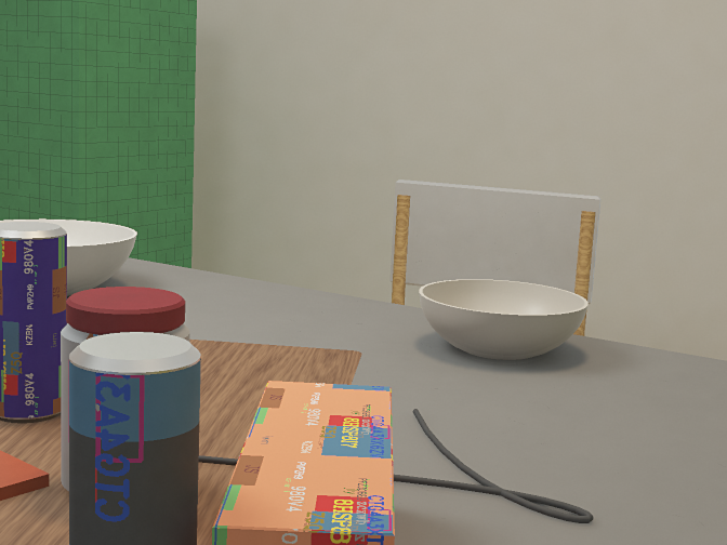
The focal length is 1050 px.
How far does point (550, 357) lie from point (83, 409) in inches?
24.58

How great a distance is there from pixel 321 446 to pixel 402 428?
25.9 centimetres

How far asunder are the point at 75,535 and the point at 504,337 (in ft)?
1.775

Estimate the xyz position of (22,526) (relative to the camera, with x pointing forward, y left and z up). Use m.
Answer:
(0.574, 0.184, -0.137)

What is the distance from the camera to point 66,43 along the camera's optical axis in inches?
97.07

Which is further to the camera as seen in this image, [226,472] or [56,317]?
[56,317]

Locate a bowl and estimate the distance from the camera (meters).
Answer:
(502, 328), 0.912 meters

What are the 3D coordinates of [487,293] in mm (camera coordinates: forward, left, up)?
(1059, -125, -21)

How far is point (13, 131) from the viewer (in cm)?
259.3

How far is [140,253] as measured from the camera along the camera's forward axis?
272.0 centimetres

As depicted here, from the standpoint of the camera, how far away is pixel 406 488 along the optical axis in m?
0.650

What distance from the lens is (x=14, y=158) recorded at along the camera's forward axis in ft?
8.544

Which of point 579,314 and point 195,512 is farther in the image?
point 579,314

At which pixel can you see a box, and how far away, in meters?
(313, 469), 0.476 meters

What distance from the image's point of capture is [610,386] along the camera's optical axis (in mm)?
891

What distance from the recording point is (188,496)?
0.441 meters

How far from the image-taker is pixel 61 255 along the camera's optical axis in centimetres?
72.8

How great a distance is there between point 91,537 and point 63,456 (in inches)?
7.50

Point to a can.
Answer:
[25, 319]
